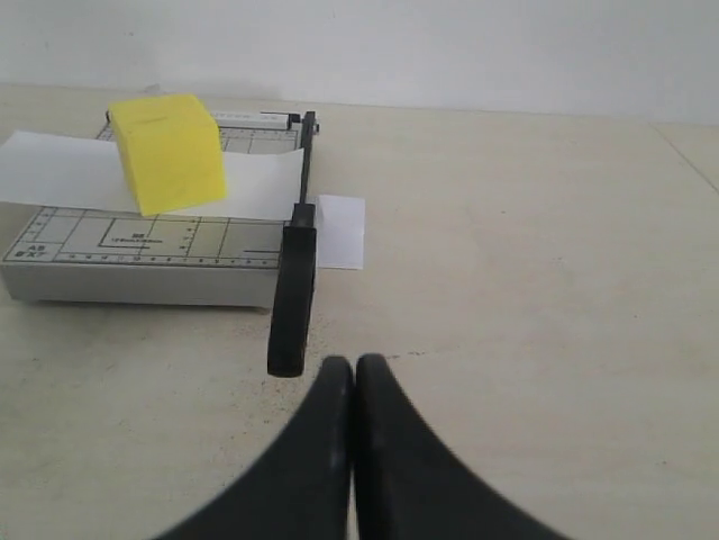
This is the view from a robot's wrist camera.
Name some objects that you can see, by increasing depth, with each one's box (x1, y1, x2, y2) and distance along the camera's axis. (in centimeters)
1. gray paper cutter: [0, 112, 302, 308], 35.7 cm
2. yellow cube: [109, 94, 227, 216], 37.7 cm
3. white paper sheet: [0, 132, 302, 220], 43.1 cm
4. small white paper: [317, 195, 365, 270], 47.0 cm

